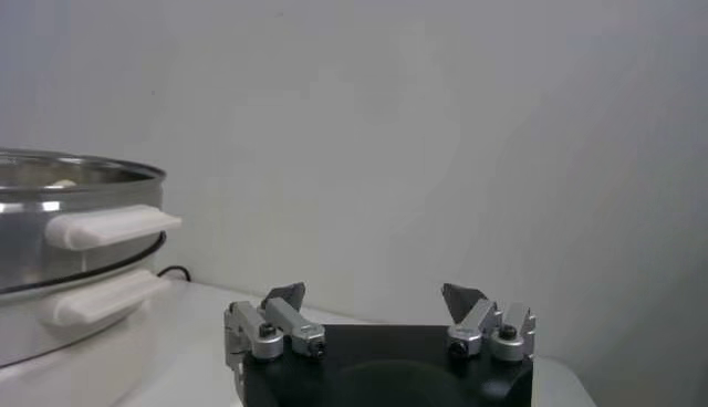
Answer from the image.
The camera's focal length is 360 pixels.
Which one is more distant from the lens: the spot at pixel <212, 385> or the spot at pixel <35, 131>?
The spot at pixel <35, 131>, by depth.
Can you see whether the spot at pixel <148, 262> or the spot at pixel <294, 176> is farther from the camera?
The spot at pixel <294, 176>, it's more distant.
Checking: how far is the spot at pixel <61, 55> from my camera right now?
It's about 64.8 cm away.
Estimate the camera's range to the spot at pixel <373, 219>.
Its depth is about 56.5 cm.
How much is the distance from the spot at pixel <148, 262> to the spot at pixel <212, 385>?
About 15.6 cm, straight-line.
